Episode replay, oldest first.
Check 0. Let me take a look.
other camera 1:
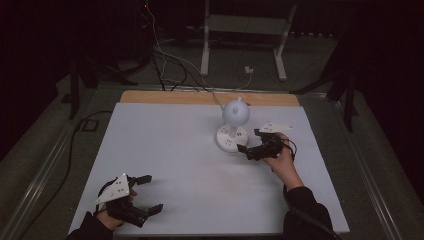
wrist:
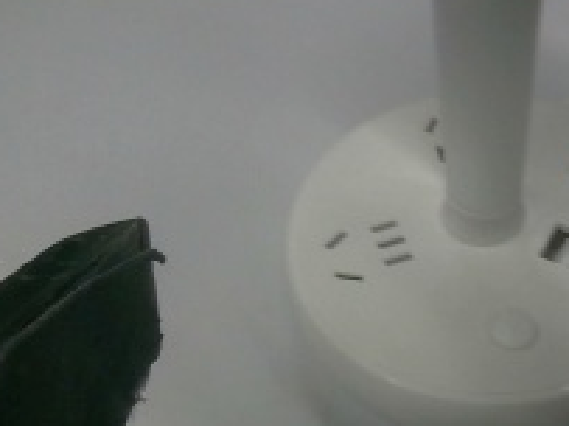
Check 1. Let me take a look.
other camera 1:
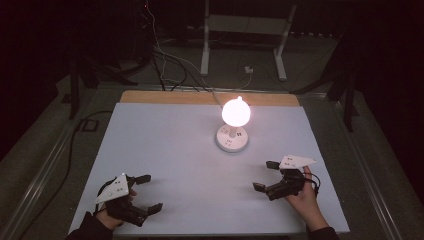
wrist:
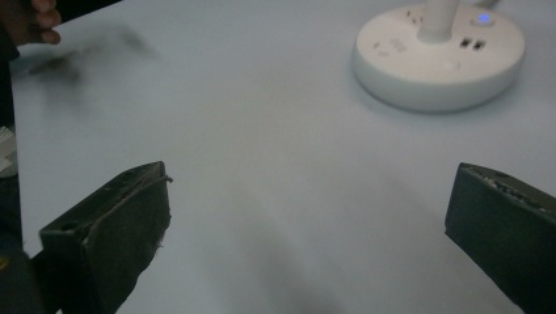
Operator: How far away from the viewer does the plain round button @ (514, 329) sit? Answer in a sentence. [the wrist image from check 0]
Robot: It's about 14.3 cm away.
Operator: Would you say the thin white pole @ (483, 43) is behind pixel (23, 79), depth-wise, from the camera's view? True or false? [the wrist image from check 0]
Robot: False.
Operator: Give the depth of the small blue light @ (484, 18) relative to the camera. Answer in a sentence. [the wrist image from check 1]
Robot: The small blue light @ (484, 18) sits about 21.6 cm away.
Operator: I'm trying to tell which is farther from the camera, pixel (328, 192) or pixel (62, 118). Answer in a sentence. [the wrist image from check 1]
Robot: Pixel (62, 118), it's more distant.
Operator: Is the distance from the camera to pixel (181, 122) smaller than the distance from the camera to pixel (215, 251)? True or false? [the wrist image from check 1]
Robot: False.
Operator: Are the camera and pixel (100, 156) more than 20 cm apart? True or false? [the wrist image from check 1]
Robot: True.
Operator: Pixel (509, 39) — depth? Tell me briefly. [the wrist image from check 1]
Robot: Roughly 20.0 cm from the viewpoint.
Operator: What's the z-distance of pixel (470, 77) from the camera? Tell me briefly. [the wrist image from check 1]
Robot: About 18.3 cm.
